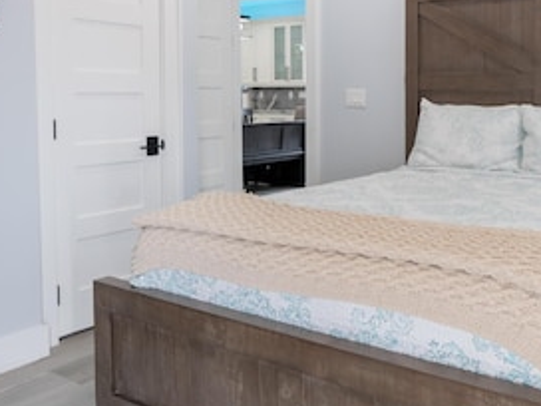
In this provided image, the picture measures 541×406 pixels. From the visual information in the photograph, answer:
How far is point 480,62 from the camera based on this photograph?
133 inches

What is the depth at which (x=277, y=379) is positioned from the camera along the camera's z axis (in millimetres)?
1759

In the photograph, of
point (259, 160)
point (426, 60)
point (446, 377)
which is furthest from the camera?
point (259, 160)

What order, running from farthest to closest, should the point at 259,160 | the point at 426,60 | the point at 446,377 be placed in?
the point at 259,160 → the point at 426,60 → the point at 446,377

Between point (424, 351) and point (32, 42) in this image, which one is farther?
point (32, 42)

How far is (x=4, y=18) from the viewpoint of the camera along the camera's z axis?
9.46 ft

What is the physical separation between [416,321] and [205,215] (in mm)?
833

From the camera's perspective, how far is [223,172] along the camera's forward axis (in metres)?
4.62

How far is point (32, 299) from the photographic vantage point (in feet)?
10.4

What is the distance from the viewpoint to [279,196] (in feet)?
8.01

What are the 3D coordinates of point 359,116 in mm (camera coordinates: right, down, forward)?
(592, -575, 4086)

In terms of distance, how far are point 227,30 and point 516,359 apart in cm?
363

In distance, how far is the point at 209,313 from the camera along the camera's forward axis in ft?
6.24

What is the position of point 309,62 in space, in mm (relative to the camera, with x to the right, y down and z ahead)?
(274, -969, 4265)

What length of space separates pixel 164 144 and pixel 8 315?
3.61 ft

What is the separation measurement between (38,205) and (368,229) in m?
1.89

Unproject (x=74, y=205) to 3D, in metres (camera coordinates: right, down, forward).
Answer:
(-0.93, -0.01, 3.34)

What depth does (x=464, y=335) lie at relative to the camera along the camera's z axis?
141cm

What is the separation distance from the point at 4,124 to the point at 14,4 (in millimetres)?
522

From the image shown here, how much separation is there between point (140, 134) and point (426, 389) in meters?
2.46

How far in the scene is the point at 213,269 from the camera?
77.0 inches

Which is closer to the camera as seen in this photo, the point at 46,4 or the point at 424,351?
the point at 424,351

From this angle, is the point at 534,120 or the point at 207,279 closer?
the point at 207,279
